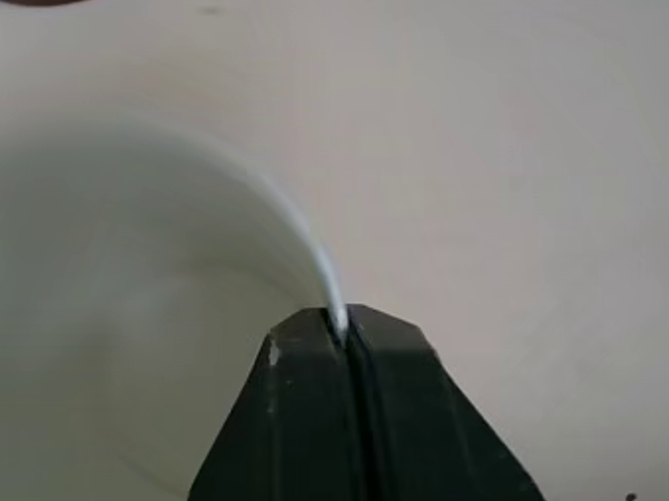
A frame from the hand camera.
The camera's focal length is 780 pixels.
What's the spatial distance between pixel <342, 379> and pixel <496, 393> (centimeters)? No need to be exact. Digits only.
12

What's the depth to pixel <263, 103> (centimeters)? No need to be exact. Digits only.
20

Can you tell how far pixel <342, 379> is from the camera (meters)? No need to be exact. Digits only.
0.07

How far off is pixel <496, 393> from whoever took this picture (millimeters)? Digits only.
181

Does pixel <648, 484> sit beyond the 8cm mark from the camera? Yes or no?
yes

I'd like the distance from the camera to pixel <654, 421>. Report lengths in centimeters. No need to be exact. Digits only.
18

